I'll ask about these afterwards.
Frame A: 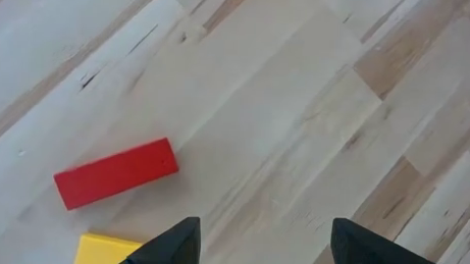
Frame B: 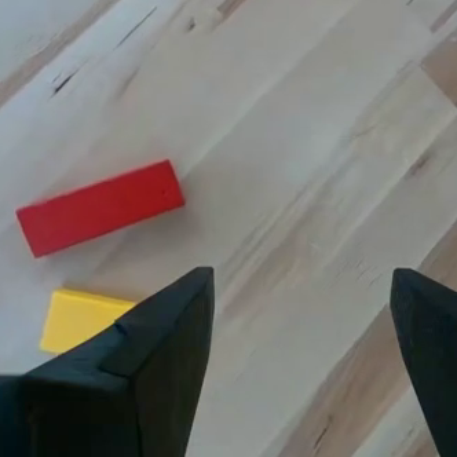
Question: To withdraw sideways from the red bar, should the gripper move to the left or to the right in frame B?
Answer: right

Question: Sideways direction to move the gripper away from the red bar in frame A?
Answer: right

